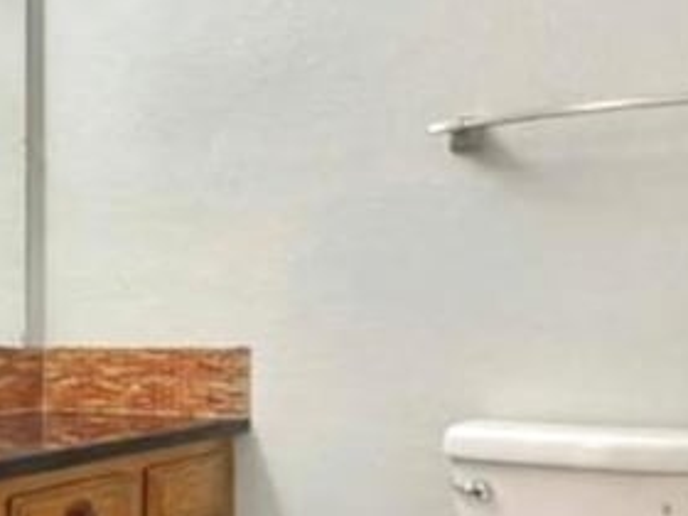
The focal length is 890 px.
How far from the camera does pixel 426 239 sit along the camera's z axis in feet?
5.66

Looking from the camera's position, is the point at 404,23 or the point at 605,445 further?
the point at 404,23

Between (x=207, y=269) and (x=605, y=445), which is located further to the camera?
(x=207, y=269)

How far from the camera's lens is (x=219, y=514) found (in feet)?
5.94

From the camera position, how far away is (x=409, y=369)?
67.6 inches

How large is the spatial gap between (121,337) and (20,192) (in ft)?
1.41

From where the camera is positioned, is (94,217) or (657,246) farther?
(94,217)

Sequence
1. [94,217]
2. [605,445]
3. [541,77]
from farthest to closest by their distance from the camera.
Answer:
[94,217] > [541,77] > [605,445]

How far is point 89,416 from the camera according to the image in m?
1.90

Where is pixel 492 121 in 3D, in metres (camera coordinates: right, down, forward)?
(0.26, -0.24, 1.65)

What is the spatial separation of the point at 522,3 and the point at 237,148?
2.07 feet

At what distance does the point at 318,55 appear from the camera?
184 centimetres

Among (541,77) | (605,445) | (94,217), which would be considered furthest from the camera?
(94,217)

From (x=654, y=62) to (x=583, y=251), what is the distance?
0.34m

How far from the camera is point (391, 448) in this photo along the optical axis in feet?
5.64

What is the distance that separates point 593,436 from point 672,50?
667 millimetres

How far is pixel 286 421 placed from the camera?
71.5 inches

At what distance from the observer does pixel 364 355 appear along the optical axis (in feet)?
5.76

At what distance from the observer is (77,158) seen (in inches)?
81.1

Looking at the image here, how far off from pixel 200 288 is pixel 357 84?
21.3 inches

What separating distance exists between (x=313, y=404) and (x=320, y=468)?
0.13 m

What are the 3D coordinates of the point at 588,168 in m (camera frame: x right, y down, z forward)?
(0.42, -0.15, 1.62)

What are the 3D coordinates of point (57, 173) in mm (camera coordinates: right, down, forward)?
(-682, -199, 2077)
